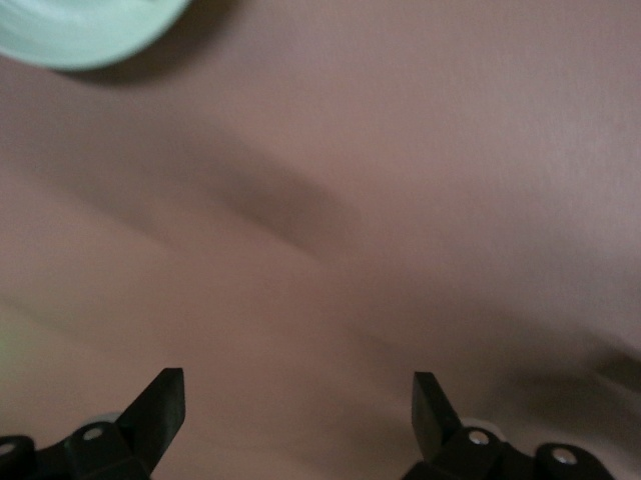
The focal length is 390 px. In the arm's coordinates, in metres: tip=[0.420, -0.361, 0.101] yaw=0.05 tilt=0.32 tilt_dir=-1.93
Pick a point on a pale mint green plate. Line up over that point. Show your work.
Pale mint green plate: at (54, 34)
Spot straight below the gripper: (328, 276)
Error right in the picture ≈ -0.148 m
Error up in the picture ≈ 0.151 m
Picture right, in the arm's axes = (cos(yaw), sin(yaw)) = (cos(0.05), sin(0.05)) = (0.999, 0.050)
Picture up, in the arm's axes = (-sin(yaw), cos(yaw)) = (-0.050, 0.999)
Move = error right × picture right + error up × picture up = -0.148 × (0.999, 0.050) + 0.151 × (-0.050, 0.999) = (-0.155, 0.143) m
New position = tip + move = (0.420, -0.361) + (-0.155, 0.143) = (0.265, -0.218) m
Distance to move = √((-0.155)² + 0.143²) = 0.211 m
Lined up already (within 0.02 m)? 0.211 ≥ 0.02, so no
